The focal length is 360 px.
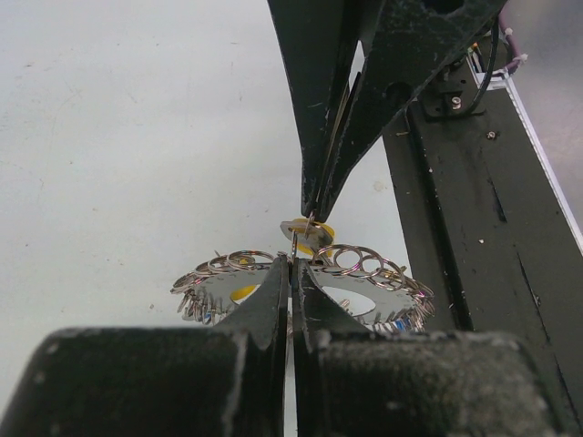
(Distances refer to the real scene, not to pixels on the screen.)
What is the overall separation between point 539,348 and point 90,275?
0.425 m

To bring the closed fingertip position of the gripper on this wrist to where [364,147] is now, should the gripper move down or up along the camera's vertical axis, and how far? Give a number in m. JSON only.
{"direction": "up", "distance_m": 0.043}

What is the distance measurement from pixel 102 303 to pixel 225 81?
304 mm

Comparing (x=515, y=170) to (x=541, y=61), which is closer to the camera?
(x=515, y=170)

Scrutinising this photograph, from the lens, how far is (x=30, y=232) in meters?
0.382

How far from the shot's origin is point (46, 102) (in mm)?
462

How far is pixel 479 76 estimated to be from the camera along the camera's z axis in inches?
17.34

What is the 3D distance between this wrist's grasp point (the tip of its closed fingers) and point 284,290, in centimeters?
4.5

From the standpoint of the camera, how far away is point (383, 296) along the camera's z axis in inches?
7.35

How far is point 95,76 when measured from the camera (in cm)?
47.9

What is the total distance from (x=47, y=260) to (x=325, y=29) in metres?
0.393

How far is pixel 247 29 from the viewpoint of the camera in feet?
1.650

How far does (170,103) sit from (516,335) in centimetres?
45.5

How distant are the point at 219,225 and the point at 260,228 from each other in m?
0.044

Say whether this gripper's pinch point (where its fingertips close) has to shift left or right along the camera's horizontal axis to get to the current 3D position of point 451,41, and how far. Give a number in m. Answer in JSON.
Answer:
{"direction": "right", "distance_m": 0.038}

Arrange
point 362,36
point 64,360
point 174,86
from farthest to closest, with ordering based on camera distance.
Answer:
point 174,86 > point 362,36 > point 64,360

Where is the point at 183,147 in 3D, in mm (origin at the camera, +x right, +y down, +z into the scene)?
(-132, -88, 421)

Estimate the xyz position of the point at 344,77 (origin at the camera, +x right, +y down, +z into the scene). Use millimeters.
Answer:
(15, -44, 109)

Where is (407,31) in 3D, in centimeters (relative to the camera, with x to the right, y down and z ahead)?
(2.7, -4.5, 8.3)

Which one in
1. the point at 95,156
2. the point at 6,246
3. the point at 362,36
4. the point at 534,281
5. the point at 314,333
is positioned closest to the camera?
the point at 314,333

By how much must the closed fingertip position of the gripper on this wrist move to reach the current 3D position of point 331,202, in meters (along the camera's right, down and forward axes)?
(0.018, -0.026, 0.005)

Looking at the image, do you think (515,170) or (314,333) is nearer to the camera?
(314,333)

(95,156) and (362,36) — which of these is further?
(95,156)

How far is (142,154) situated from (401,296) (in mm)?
353

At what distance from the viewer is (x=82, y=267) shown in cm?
36.2

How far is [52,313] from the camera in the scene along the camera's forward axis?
0.343m

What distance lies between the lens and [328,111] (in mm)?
115
